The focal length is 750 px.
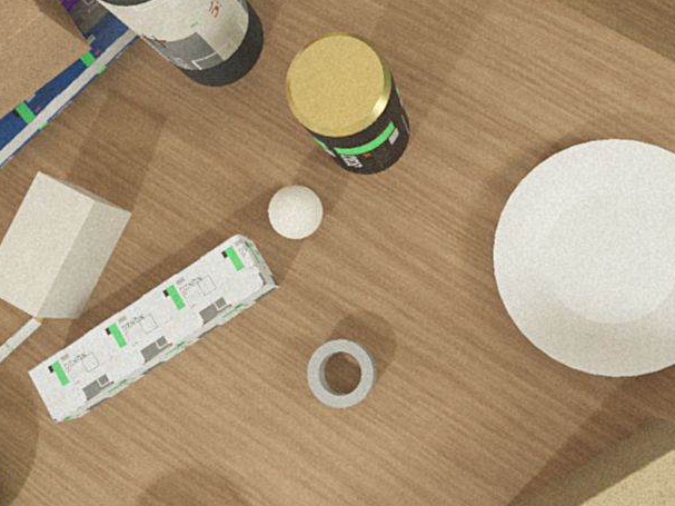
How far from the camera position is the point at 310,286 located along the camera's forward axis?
574 millimetres

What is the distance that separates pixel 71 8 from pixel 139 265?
210 millimetres

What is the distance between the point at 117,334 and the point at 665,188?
41.0 cm

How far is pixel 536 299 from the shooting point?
1.736 feet

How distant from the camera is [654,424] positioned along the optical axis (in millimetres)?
508

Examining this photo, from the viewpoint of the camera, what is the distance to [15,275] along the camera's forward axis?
0.559 metres

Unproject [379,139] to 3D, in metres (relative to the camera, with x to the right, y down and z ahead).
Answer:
(0.028, -0.075, 0.493)

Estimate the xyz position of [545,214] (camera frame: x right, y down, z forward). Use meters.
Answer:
(0.151, -0.028, 0.537)

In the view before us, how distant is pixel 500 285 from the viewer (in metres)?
0.528

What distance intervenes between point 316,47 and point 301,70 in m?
0.017

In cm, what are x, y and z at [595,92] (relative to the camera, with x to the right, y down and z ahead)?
(19.1, -11.8, 54.7)

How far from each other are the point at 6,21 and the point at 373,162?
0.266 m

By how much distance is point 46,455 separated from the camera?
0.601 metres

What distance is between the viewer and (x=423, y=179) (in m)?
0.565

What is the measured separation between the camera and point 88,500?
59.1 centimetres

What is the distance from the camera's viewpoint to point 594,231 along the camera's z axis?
20.97 inches
